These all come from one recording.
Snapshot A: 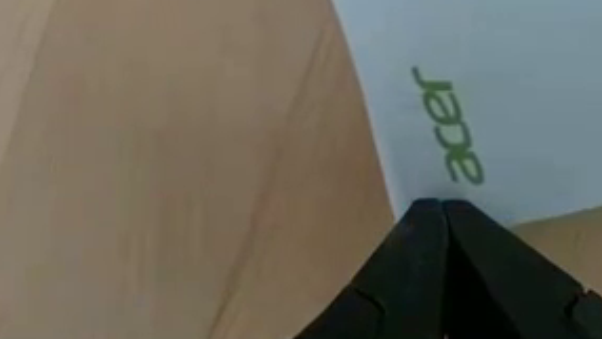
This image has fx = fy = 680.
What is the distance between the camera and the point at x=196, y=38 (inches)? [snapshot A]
4.5
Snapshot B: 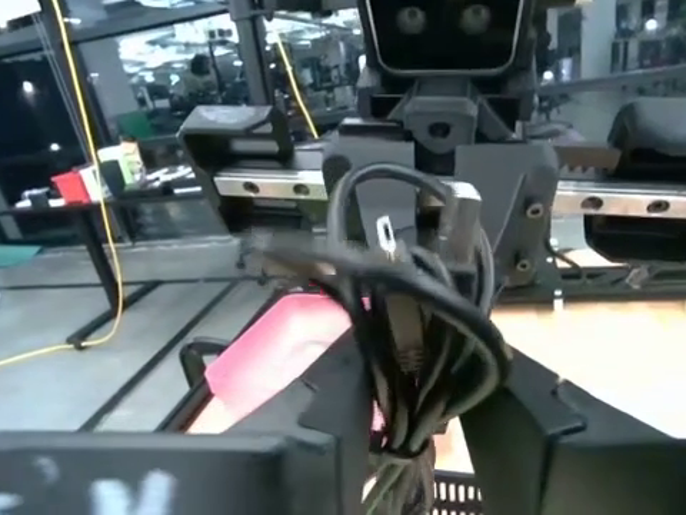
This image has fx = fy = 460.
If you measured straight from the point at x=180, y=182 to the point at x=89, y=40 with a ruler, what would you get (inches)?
86.2
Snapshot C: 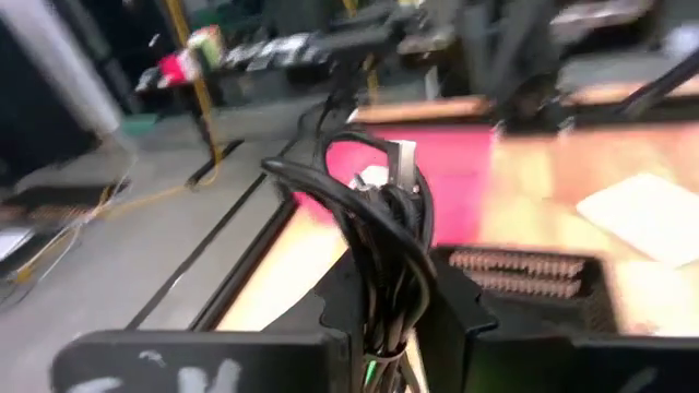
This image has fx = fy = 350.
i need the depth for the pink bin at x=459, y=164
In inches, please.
21.9
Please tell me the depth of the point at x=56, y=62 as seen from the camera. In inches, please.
149.4
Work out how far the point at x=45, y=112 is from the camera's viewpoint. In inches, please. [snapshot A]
4.7
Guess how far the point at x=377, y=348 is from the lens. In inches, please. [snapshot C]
3.5
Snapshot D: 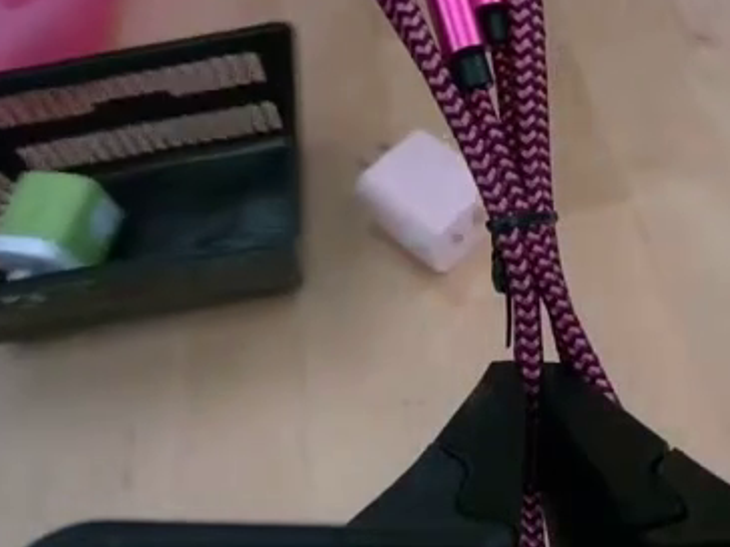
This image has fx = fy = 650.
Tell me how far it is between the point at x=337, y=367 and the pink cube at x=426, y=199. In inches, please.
2.8
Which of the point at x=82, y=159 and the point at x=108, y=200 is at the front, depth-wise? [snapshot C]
point at x=108, y=200
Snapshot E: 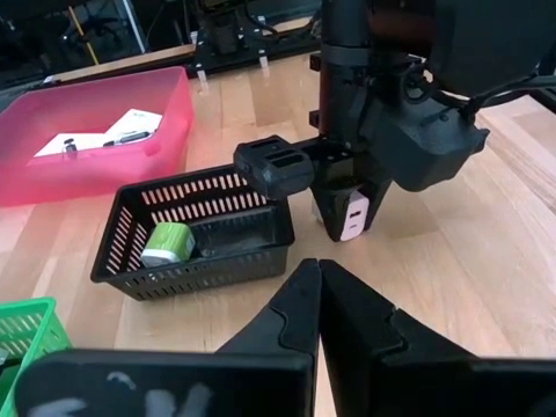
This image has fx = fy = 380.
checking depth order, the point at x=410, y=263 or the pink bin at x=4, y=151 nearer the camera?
point at x=410, y=263
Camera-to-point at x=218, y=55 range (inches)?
25.3
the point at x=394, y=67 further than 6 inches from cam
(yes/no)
yes
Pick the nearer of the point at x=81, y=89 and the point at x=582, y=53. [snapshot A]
point at x=582, y=53
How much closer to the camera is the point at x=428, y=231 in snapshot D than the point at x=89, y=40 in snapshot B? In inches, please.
129.5
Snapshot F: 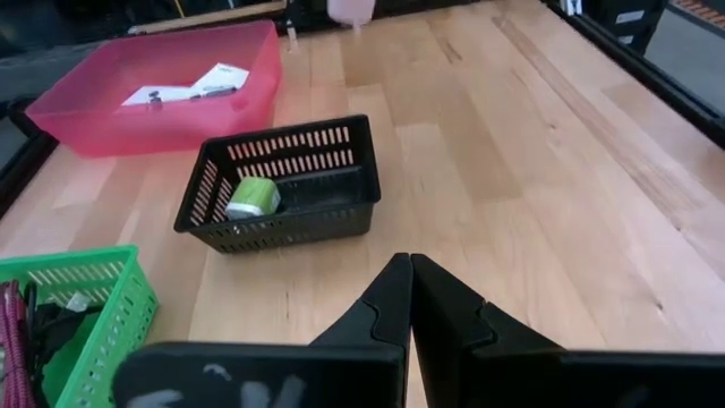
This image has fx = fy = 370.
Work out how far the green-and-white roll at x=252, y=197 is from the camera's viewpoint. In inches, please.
12.1
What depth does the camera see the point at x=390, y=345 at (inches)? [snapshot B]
3.2
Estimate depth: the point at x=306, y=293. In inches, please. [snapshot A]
4.7
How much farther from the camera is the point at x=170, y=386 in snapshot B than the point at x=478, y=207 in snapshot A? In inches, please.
78.4
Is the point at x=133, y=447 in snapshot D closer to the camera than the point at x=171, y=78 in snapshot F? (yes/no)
yes
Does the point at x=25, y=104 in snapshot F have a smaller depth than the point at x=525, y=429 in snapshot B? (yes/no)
no
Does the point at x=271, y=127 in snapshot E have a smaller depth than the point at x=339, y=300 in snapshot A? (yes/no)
no
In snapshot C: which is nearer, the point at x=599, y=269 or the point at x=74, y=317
point at x=599, y=269
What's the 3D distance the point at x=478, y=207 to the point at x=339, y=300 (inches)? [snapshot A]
1.5
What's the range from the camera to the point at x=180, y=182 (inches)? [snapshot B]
84.7
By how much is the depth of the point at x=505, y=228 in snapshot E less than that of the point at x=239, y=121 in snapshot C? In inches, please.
140.9
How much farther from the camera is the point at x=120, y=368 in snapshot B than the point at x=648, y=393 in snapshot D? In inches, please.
82.5
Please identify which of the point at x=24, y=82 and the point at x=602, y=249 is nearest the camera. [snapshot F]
point at x=602, y=249
